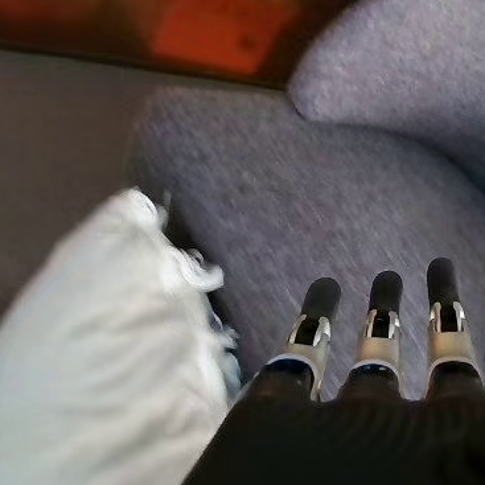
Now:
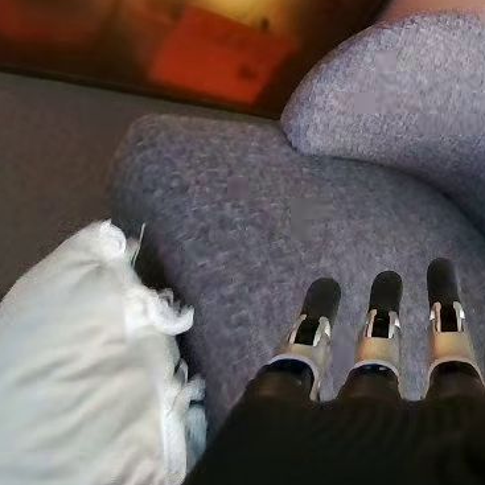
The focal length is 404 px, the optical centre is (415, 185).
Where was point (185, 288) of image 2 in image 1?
[213, 248]
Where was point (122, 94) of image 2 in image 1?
[126, 68]
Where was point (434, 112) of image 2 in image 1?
[437, 77]
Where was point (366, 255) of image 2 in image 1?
[377, 216]
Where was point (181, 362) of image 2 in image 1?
[214, 316]
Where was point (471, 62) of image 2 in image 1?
[473, 26]
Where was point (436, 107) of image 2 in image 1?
[439, 72]
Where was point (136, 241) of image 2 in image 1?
[164, 207]
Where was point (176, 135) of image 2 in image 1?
[191, 107]
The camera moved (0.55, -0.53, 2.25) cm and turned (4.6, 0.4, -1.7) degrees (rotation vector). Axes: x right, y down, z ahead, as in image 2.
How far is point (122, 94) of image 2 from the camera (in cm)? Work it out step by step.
Match in image 1: (126, 68)
Lens distortion: small
Corrected for the turn = (126, 68) rotated by (-4.6, -0.4, 1.7) degrees = (131, 94)
Disparity in x = 131 - 122 = 9 px, too small to triangulate
Depth: about 94.3 cm
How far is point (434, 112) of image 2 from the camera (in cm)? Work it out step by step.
Match in image 1: (437, 77)
Lens distortion: small
Corrected for the turn = (437, 77) rotated by (-4.6, -0.4, 1.7) degrees = (436, 112)
Disparity in x = 436 - 434 = 2 px, too small to triangulate
Depth: about 68.8 cm
